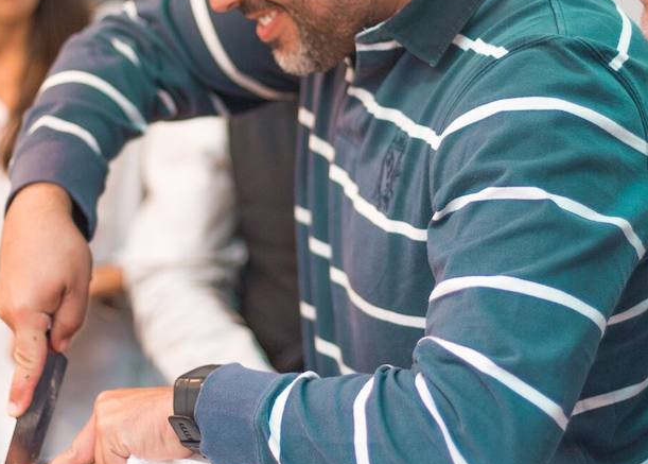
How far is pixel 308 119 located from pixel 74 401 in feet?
2.79

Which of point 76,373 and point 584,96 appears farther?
point 76,373

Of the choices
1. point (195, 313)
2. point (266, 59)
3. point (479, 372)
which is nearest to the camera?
point (479, 372)

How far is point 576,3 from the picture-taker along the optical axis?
4.35ft

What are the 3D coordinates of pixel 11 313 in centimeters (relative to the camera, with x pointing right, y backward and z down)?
(-30, -143, 8)

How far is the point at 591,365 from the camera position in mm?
1201

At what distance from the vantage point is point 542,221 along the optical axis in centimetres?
113

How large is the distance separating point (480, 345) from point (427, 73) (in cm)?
35

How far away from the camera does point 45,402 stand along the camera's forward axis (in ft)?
4.73

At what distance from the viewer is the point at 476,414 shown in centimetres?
110

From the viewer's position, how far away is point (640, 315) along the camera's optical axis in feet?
4.34

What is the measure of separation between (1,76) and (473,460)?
4.76ft

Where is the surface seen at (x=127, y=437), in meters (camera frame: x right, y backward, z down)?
(-0.17, -1.28, 0.17)

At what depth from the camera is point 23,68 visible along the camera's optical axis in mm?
2335

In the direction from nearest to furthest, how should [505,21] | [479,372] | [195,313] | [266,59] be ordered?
1. [479,372]
2. [505,21]
3. [266,59]
4. [195,313]

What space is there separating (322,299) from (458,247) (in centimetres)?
40

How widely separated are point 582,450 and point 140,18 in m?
0.75

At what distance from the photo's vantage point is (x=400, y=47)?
4.54 feet

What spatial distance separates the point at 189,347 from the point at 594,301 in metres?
0.92

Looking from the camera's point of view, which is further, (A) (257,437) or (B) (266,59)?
(B) (266,59)

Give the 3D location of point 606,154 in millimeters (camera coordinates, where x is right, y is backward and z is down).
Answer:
(220, -1181, -61)

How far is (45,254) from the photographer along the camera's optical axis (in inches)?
57.1

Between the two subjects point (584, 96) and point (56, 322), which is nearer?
point (584, 96)
